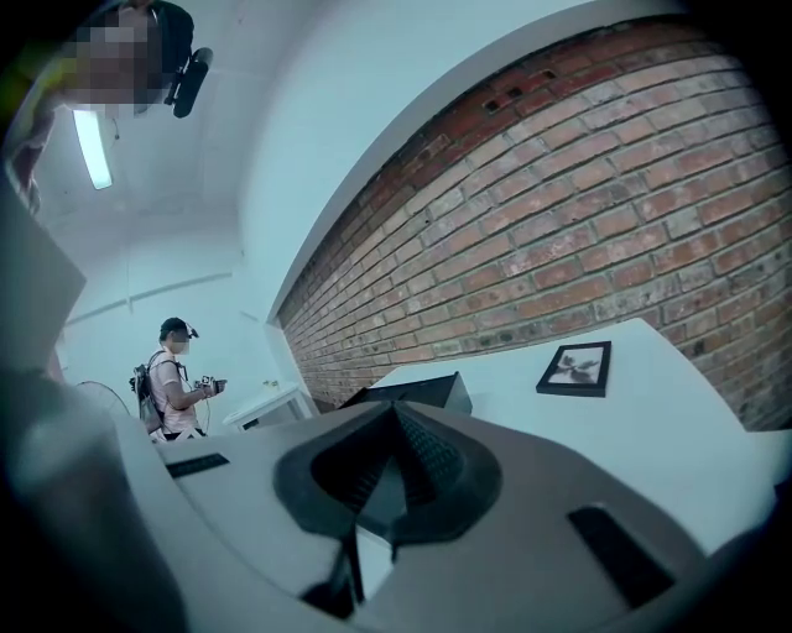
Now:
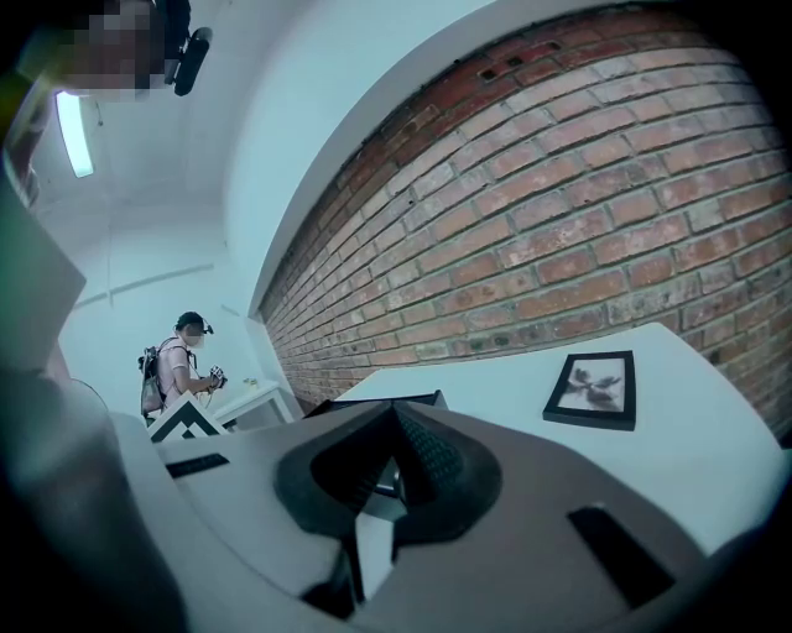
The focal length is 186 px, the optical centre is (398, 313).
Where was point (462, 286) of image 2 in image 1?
[471, 292]
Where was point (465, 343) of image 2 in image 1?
[476, 340]
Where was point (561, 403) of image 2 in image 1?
[550, 380]
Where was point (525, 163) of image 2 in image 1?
[523, 189]
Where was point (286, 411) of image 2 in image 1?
[307, 410]
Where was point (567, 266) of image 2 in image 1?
[558, 274]
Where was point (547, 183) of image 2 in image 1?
[541, 206]
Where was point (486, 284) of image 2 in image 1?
[492, 291]
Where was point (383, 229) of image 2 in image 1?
[402, 244]
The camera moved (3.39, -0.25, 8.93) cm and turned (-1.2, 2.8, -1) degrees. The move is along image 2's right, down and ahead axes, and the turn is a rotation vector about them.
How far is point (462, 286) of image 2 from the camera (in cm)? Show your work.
Match in image 1: (471, 292)
Lens distortion: small
Corrected for the turn = (471, 292) rotated by (1.2, -2.8, 1) degrees = (461, 290)
Disparity in y = 290 − 286 = 4 px, too small to triangulate
Depth by eye ≈ 42.2 cm
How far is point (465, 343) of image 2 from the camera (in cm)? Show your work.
Match in image 1: (476, 340)
Lens distortion: small
Corrected for the turn = (476, 340) rotated by (1.2, -2.8, 1) degrees = (465, 337)
Disparity in y = 337 − 343 = -6 px, too small to triangulate
Depth by eye ≈ 45.3 cm
